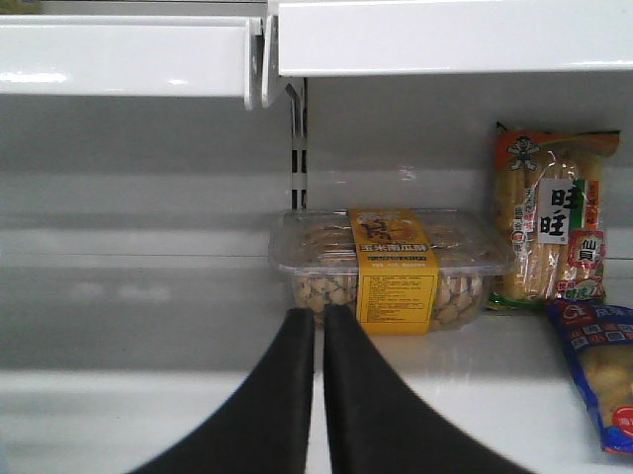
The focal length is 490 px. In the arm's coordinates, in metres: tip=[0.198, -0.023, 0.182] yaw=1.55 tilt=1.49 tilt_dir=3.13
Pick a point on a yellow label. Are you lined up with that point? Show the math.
Yellow label: at (390, 266)
Going straight down, the gripper lands at: (316, 344)
Offset right in the image ≈ 0.071 m
Offset up in the image ≈ 0.294 m
Image right, in the arm's axes = (cos(yaw), sin(yaw)) = (cos(1.55), sin(1.55)) = (0.021, 1.000)
Image up, in the arm's axes = (-sin(yaw), cos(yaw)) = (-1.000, 0.021)
Move = offset right × image right + offset up × image up = 0.071 × (0.021, 1.000) + 0.294 × (-1.000, 0.021) = (-0.293, 0.077) m
Goal = tip + move = (0.198, -0.023) + (-0.293, 0.077) = (-0.095, 0.054) m
Length of the move = √((-0.293)² + 0.077²) = 0.303 m
Lined up (within 0.02 m)? 0.303 ≥ 0.02, so no
